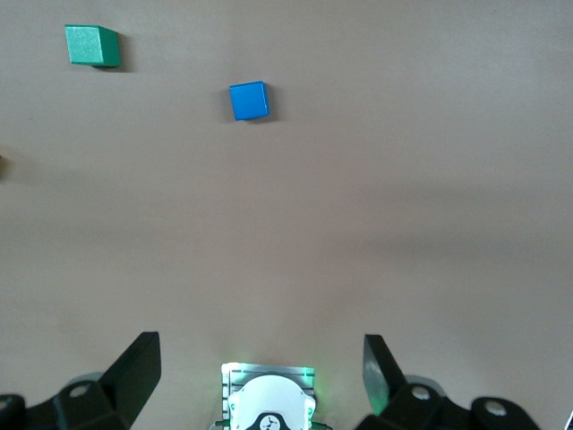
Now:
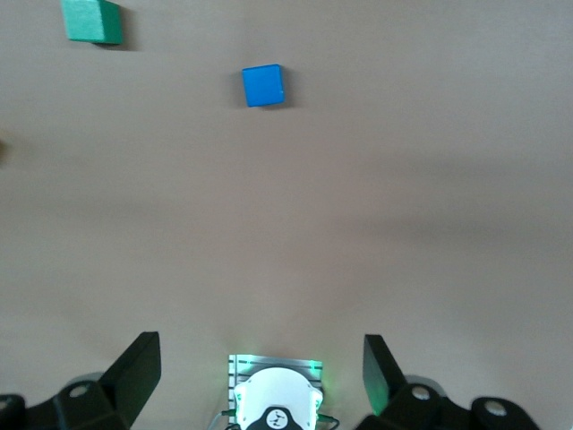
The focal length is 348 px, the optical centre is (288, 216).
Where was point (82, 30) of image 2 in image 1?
[84, 53]
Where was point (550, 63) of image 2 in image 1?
[511, 76]
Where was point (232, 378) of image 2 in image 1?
[225, 388]
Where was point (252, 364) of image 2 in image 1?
[245, 373]
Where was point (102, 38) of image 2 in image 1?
[101, 61]
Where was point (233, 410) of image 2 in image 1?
[227, 420]
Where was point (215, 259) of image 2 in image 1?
[207, 267]
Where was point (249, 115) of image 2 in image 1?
[237, 128]
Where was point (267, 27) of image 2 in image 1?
[252, 48]
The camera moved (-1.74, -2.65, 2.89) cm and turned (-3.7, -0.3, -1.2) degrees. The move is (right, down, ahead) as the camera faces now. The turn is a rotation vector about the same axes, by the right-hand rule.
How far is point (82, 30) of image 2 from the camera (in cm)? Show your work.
Match in image 1: (84, 53)
Lens distortion: small
With the camera's turn undone = (84, 53) rotated by (3.7, 0.3, 1.2) degrees = (83, 21)
Parallax in y = 21 - 30 = -9 px, too small to triangulate
Estimated depth ≈ 44.2 cm
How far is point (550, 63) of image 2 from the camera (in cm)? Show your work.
Match in image 1: (511, 76)
Lens distortion: small
With the camera's turn undone = (511, 76) rotated by (3.7, 0.3, 1.2) degrees = (523, 54)
Parallax in x = 523 - 550 = -27 px
Pixels from centre = 523 - 288 = 235 px
Depth = (focal length · move right - pixels from centre · move ahead) / parallax = (348 · (-1.74) - 235 · 2.89) / (-27) = (-605.52 - 679.15) / (-27) = -1284.67 / (-27) = 47.6 cm
